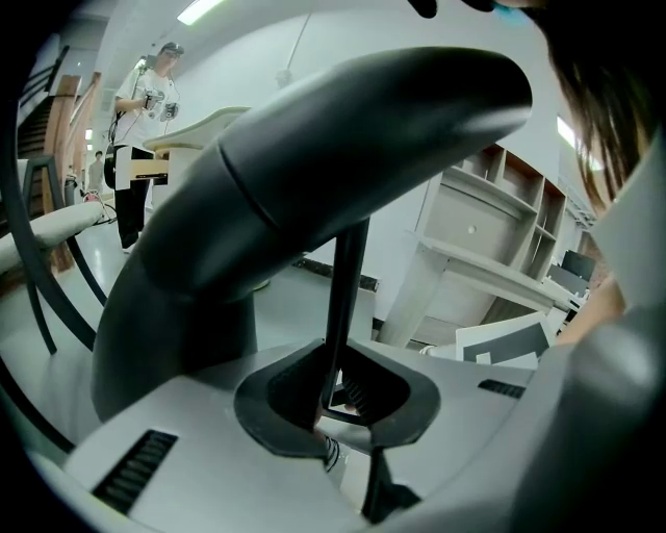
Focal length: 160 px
**Question:** Does the gap between the lens and the thin black stem at column 342, row 303 exceed 12 cm?
[a] No
[b] Yes
**Answer:** a

**Question:** Depth estimate for the surface at column 410, row 334, please.
[a] 53.1 cm
[b] 112.3 cm
**Answer:** a

**Question:** distance from camera to the surface at column 421, row 220?
[a] 70.6 cm
[b] 35.8 cm
**Answer:** a

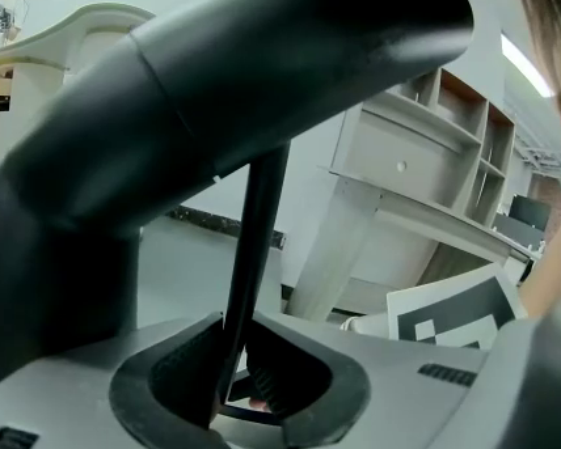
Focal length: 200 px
**Question:** Does the gap between the lens and the surface at column 355, row 164 exceed 50 cm?
[a] No
[b] Yes
**Answer:** b

**Question:** Depth estimate for the thin black stem at column 254, row 241, please.
[a] 7.6 cm
[b] 21.1 cm
[c] 12.7 cm
[d] 4.6 cm
**Answer:** a

**Question:** distance from camera to the surface at column 240, row 322?
[a] 8.9 cm
[b] 14.5 cm
**Answer:** a

